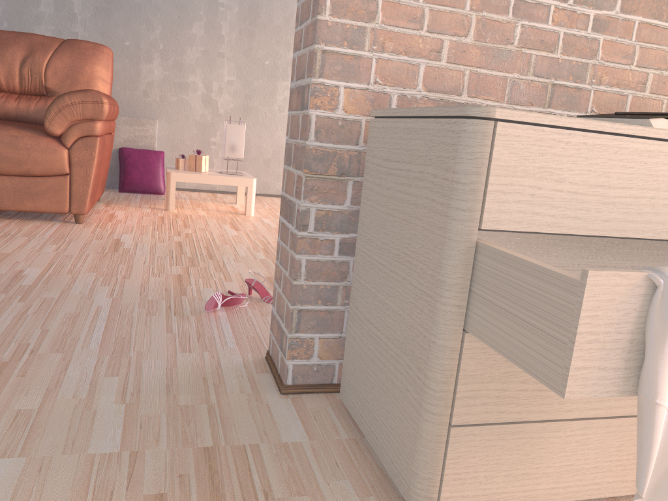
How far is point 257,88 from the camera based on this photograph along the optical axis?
15.2 feet

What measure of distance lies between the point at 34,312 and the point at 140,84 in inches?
126

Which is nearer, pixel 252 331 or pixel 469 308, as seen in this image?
pixel 469 308

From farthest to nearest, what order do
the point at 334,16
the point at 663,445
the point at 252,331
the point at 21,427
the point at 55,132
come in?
the point at 55,132, the point at 252,331, the point at 334,16, the point at 21,427, the point at 663,445

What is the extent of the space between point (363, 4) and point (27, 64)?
9.32 ft

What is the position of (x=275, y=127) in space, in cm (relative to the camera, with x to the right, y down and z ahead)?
(-48, -101, 474)

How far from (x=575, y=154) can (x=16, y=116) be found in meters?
3.23

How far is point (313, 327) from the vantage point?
4.06 ft

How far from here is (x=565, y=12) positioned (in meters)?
1.24

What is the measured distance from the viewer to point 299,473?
964 millimetres

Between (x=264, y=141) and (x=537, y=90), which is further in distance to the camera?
(x=264, y=141)

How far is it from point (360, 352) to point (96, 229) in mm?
2079

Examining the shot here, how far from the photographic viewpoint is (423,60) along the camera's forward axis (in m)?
1.18

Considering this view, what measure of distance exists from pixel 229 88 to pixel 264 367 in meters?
3.62

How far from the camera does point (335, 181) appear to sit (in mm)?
1181

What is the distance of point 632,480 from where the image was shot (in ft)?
3.15

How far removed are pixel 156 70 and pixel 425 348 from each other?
4138mm

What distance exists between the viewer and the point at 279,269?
4.41 ft

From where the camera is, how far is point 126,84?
4362 mm

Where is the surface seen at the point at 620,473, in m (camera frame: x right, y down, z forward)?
(0.47, 0.37, 0.95)

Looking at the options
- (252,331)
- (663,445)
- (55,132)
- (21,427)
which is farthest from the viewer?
(55,132)

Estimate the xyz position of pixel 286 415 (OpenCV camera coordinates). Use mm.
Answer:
(-96, 329, 1156)

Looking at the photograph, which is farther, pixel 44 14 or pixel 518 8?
pixel 44 14
